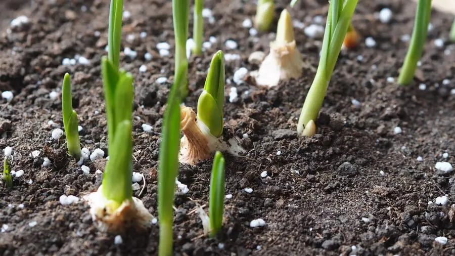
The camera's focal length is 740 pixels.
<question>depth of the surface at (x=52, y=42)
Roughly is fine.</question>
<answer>18 in</answer>
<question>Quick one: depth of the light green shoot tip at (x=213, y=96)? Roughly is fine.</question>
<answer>13 in</answer>
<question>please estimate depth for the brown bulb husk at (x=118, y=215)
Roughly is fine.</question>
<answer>12 in</answer>
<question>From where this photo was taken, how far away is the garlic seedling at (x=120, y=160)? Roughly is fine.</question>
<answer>12 in</answer>
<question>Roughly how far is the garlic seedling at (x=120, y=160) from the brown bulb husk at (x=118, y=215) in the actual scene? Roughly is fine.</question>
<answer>1 in</answer>
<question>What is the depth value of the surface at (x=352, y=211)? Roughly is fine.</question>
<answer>14 in</answer>
